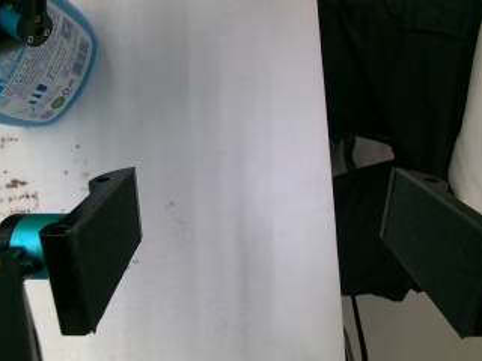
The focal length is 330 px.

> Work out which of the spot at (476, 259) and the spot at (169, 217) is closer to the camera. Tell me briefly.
Closer: the spot at (476, 259)
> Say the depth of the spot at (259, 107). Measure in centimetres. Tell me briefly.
24.2 cm or so.
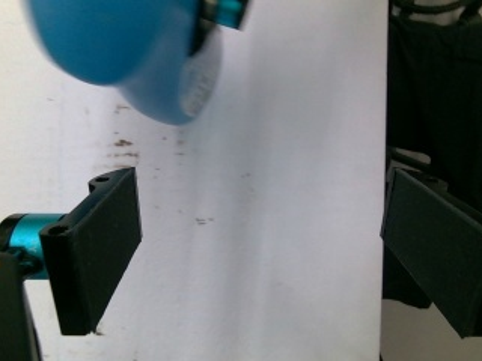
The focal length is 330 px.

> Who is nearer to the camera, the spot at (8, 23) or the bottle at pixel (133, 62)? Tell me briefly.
The bottle at pixel (133, 62), it seems.
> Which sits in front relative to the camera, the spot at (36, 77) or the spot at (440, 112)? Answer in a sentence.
The spot at (36, 77) is closer.
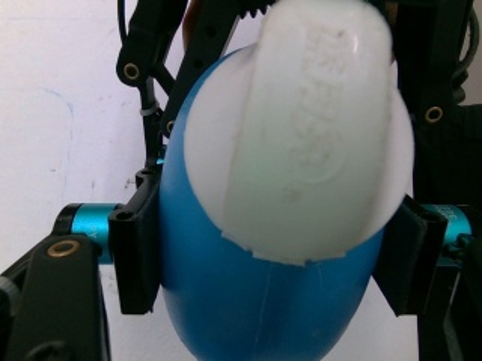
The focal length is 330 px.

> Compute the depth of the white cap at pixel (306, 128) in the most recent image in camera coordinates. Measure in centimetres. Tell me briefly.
Estimated at 5.9 cm.
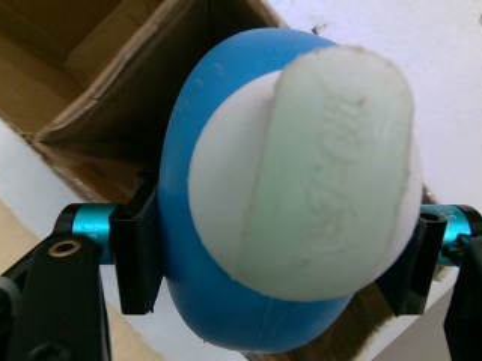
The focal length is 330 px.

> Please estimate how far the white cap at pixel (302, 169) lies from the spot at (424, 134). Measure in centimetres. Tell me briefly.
27.8 cm or so.
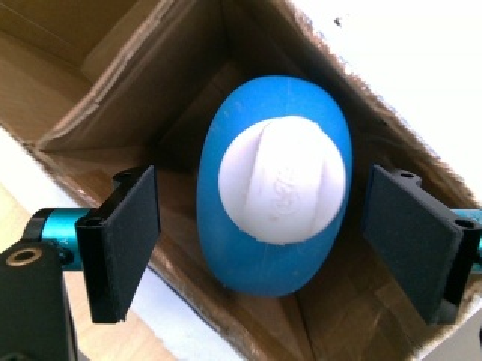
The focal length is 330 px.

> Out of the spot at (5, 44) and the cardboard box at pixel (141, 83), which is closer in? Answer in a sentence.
The cardboard box at pixel (141, 83) is in front.
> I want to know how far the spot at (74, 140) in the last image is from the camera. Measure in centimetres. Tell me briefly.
Estimated at 12.7 cm.
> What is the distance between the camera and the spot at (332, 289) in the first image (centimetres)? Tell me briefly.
25.2 cm.
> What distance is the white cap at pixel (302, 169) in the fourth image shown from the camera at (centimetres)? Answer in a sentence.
Its depth is about 6.0 cm.
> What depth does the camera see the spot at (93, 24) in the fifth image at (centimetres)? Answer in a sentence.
It's roughly 23.9 cm from the lens.
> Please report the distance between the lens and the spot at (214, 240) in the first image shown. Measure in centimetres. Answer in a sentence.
I'd estimate 24.8 cm.
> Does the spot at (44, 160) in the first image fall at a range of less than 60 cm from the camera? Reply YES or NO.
YES
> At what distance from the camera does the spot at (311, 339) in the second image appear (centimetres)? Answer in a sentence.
It's about 29.4 cm away.
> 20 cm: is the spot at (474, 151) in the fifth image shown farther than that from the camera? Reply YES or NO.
YES
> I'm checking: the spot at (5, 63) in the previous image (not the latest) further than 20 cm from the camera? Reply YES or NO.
NO
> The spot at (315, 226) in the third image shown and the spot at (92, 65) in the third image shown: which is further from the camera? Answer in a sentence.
I think the spot at (92, 65) in the third image shown.
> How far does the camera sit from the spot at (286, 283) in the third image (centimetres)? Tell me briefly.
About 7.6 cm.
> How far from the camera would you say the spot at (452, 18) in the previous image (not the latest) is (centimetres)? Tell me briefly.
Close to 28.2 cm.
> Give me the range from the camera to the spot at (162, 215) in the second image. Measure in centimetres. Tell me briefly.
Somewhere near 30.2 cm.
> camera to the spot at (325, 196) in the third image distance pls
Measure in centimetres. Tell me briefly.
Approximately 6.2 cm.
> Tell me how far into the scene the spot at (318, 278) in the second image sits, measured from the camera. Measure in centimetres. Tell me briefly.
Looks like 29.4 cm.
